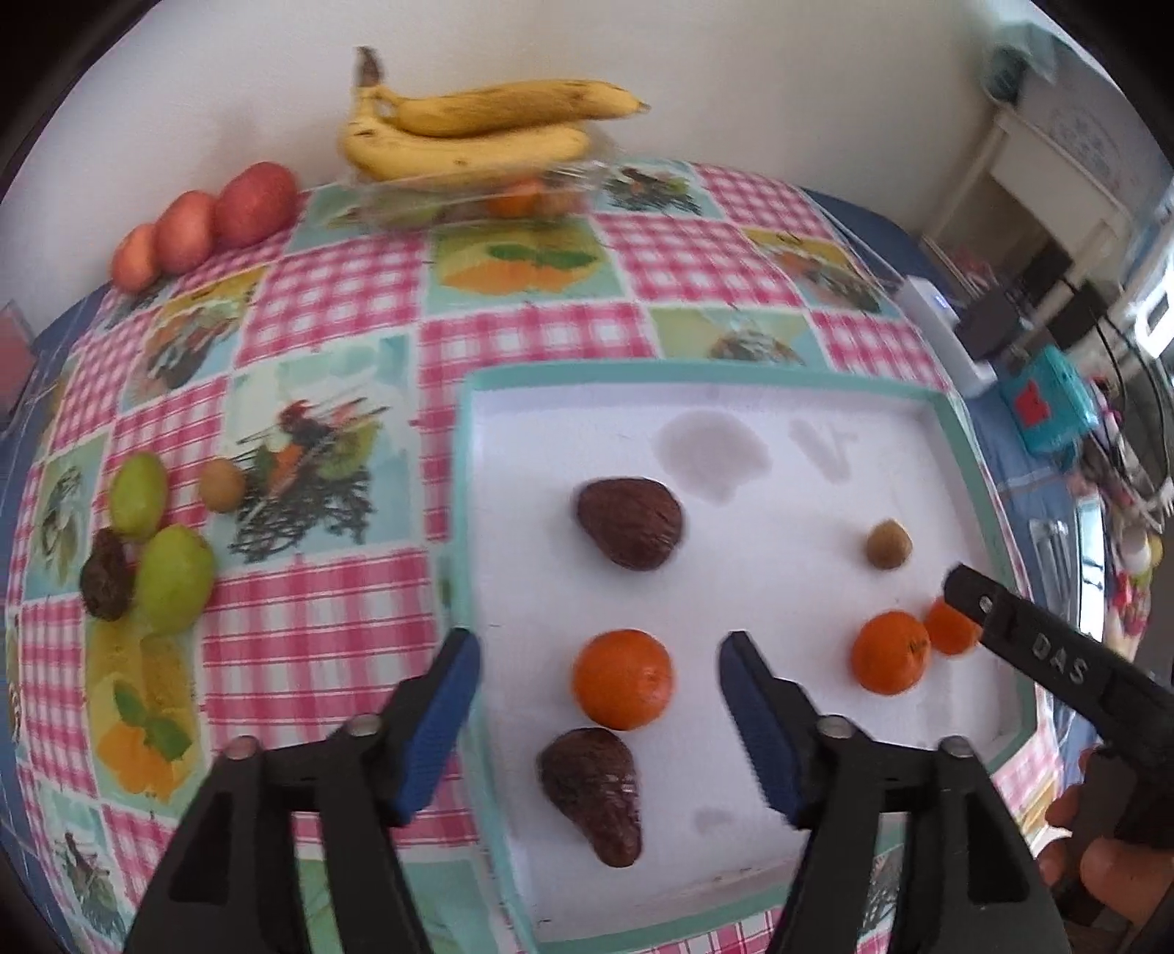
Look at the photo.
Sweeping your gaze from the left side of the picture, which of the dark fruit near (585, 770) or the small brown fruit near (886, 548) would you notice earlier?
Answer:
the dark fruit
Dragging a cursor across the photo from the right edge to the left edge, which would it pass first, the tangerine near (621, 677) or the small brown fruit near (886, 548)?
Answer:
the small brown fruit
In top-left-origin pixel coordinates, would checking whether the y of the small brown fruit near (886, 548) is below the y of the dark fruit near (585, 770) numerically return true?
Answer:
yes
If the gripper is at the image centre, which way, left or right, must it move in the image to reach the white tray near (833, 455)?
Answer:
right
